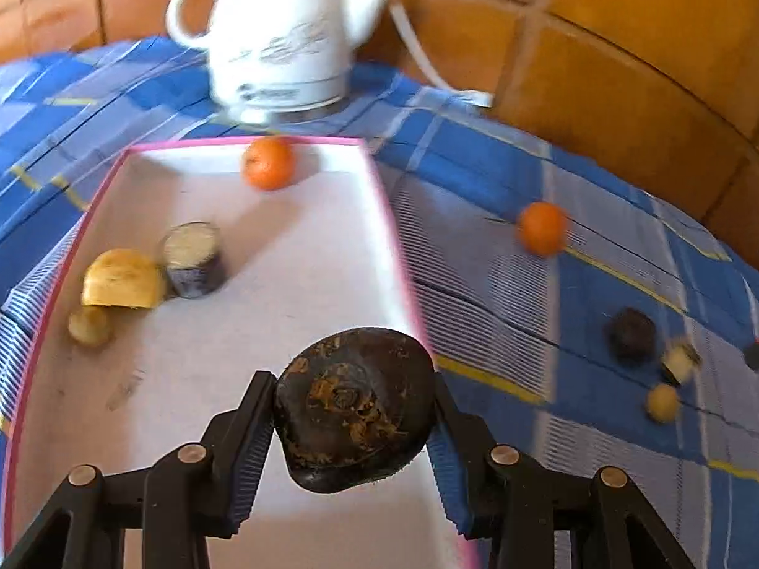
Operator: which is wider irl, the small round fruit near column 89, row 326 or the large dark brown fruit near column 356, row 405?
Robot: The large dark brown fruit
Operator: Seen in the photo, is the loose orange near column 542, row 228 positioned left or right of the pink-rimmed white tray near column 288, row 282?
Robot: Right
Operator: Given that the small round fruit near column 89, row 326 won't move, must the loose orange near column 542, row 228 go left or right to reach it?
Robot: Left
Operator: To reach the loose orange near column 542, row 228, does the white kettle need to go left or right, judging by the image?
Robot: Right
